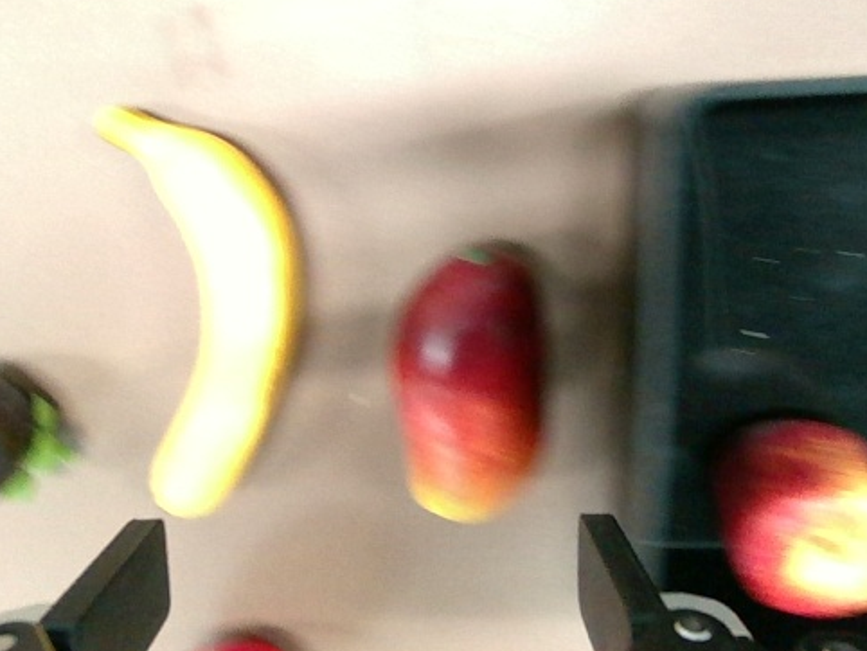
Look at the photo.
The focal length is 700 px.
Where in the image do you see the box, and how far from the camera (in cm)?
(x=846, y=227), 28.5 centimeters
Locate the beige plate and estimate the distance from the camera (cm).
This image doesn't seem to have a beige plate in it.
